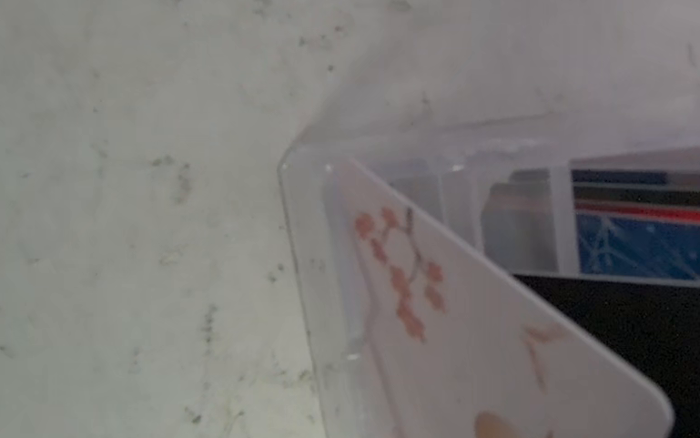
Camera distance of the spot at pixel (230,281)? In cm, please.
14.6 cm

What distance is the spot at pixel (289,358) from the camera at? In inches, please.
5.8 in

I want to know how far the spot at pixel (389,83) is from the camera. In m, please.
0.134 m

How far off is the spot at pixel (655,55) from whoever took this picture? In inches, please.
4.8 in

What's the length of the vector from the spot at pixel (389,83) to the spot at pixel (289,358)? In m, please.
0.061 m

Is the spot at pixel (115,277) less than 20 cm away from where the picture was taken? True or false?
true

